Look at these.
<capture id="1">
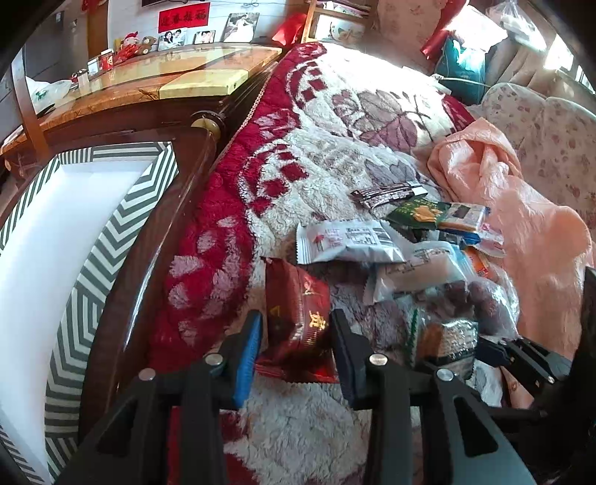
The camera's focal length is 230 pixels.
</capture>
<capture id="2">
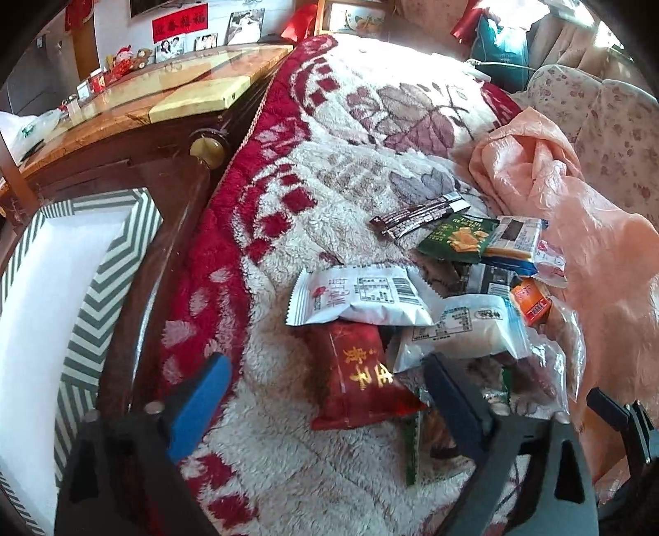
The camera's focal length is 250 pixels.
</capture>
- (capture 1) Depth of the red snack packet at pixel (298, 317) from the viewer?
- Depth: 10.5 centimeters.
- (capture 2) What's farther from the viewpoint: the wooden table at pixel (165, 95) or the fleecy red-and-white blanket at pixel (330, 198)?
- The wooden table sits farther back.
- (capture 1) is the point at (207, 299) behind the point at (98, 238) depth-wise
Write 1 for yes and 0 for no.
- 1
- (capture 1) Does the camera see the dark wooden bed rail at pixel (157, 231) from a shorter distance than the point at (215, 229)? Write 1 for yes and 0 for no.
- 1
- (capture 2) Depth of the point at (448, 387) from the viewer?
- Somewhere near 8.4 centimeters.
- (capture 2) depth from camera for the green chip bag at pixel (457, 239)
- Roughly 18.2 centimeters from the viewpoint.
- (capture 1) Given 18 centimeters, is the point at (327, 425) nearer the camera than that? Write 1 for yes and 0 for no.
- 1
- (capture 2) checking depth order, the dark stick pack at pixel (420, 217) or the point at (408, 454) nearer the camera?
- It looks like the point at (408, 454) is nearer.
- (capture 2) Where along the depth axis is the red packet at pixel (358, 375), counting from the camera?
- It's roughly 10.6 centimeters from the lens.
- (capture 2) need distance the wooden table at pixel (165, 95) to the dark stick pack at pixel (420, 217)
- roughly 55.6 centimeters
